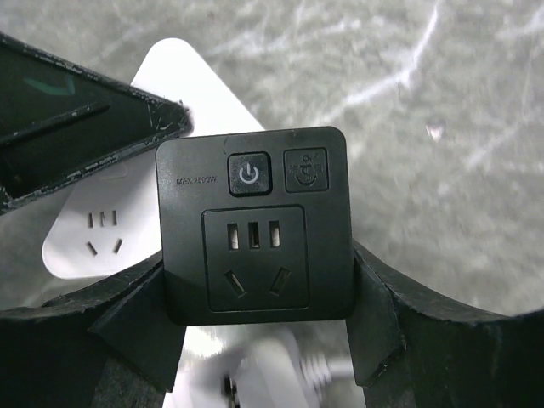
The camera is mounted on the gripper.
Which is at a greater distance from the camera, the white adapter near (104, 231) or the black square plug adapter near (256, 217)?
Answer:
white adapter
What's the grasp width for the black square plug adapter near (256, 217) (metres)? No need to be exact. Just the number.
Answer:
0.06
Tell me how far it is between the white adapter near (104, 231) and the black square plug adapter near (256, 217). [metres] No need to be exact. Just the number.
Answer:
0.11
